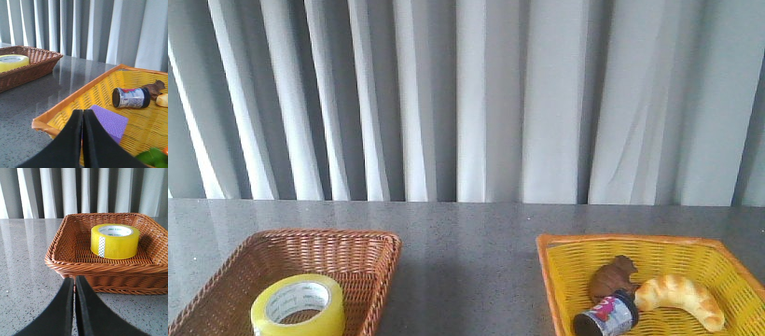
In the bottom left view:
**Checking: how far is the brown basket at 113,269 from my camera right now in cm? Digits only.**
24.9

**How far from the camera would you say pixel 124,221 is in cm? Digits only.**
53.9

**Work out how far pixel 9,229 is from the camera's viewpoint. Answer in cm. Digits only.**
62.2

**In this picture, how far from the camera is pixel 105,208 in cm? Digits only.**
74.1

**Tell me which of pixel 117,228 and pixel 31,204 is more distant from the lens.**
pixel 31,204

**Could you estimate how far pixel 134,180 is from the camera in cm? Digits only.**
71.4

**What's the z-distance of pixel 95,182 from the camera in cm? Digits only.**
71.5

